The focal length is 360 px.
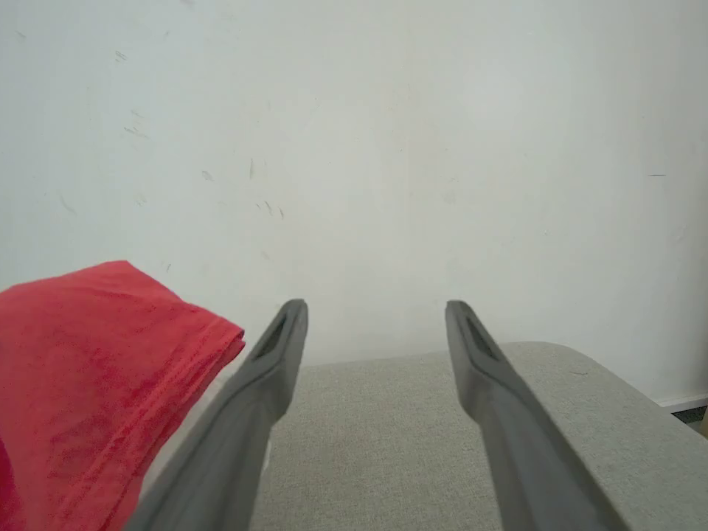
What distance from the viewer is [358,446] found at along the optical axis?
1.088 ft

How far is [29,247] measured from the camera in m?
0.549

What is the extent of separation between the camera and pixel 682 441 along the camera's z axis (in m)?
0.316

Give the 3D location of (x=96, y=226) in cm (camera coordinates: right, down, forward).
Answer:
(-37.4, -5.7, 54.7)

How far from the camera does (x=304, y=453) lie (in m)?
0.329

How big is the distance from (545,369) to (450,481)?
0.234 metres

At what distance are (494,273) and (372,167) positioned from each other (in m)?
0.274

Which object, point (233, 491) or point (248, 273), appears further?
point (248, 273)

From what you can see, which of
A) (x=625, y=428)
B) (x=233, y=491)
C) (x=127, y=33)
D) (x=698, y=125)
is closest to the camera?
(x=233, y=491)

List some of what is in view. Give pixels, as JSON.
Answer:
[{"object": "garment", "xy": [63, 369]}]

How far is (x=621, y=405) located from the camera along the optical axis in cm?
37.2

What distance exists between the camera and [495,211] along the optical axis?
1.903 ft

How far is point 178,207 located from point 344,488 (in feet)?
1.456

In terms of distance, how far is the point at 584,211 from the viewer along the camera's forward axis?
1.928 feet

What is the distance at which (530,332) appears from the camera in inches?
25.48

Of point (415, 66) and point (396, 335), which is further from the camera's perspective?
point (396, 335)

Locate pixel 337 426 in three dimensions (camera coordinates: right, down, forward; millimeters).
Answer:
(-17, 158, 361)

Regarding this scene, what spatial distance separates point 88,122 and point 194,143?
5.46 inches
